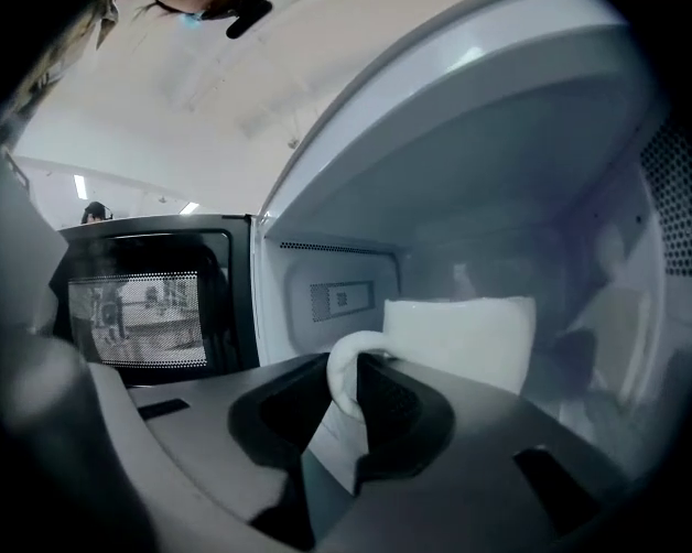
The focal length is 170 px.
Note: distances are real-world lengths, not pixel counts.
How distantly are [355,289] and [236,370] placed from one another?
0.212 m

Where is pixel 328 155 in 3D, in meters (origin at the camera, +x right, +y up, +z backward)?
(-0.008, 0.058, -0.069)

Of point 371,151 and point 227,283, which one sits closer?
point 371,151

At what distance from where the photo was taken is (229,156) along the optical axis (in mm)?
2022

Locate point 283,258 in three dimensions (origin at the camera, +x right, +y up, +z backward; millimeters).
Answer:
(-73, 21, -188)

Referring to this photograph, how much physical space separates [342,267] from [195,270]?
0.651 ft

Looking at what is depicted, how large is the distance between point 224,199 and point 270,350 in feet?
9.977

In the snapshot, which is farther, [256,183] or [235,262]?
[256,183]

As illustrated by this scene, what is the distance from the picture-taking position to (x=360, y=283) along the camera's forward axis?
0.966 feet

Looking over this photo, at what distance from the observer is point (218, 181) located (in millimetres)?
1995

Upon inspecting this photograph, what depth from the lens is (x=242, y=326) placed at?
163 millimetres

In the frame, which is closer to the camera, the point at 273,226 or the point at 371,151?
the point at 371,151

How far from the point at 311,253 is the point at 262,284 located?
77mm

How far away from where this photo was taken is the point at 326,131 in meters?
0.068

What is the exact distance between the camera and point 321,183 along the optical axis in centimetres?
8.5

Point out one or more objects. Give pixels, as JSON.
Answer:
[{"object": "cavity ceiling", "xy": [520, 140]}, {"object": "white cup", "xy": [460, 338]}]

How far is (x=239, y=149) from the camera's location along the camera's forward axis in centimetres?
212.6

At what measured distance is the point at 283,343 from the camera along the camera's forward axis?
179mm
